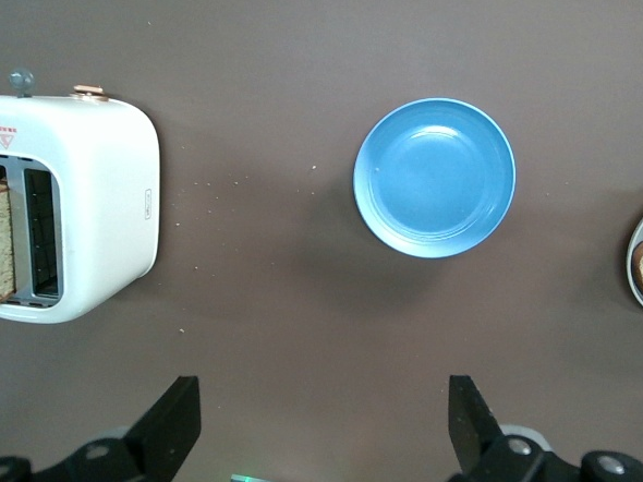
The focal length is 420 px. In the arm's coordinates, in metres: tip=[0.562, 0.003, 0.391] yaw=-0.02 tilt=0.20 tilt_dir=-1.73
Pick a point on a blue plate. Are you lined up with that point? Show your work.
Blue plate: pixel (434, 171)
Spot straight below the gripper: (352, 185)
Offset right in the picture ≈ 0.104 m
Offset up in the picture ≈ 0.017 m
Picture right, in the arm's axes = (cos(yaw), sin(yaw)) = (cos(-0.02), sin(-0.02)) = (1.000, -0.020)
Picture up, in the arm's axes = (-sin(yaw), cos(yaw)) = (0.020, 1.000)
Move = offset right · picture right + offset up · picture up = 0.104 · (1.000, -0.020) + 0.017 · (0.020, 1.000) = (0.104, 0.015) m
Goal = tip + move = (0.562, 0.003) + (0.104, 0.015) = (0.666, 0.018) m
Length of the move = √(0.104² + 0.015²) = 0.105 m
Lined up (within 0.02 m)? 0.105 ≥ 0.02, so no
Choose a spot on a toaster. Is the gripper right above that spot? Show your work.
Toaster: pixel (81, 149)
Spot straight below the gripper: (352, 185)
Offset right in the picture ≈ -0.245 m
Offset up in the picture ≈ 0.067 m
Picture right, in the arm's axes = (cos(yaw), sin(yaw)) = (cos(-0.02), sin(-0.02)) = (1.000, -0.020)
Picture up, in the arm's axes = (-sin(yaw), cos(yaw)) = (0.020, 1.000)
Move = offset right · picture right + offset up · picture up = -0.245 · (1.000, -0.020) + 0.067 · (0.020, 1.000) = (-0.244, 0.072) m
Goal = tip + move = (0.562, 0.003) + (-0.244, 0.072) = (0.318, 0.075) m
Length of the move = √((-0.244)² + 0.072²) = 0.254 m
Lined up (within 0.02 m)? 0.254 ≥ 0.02, so no
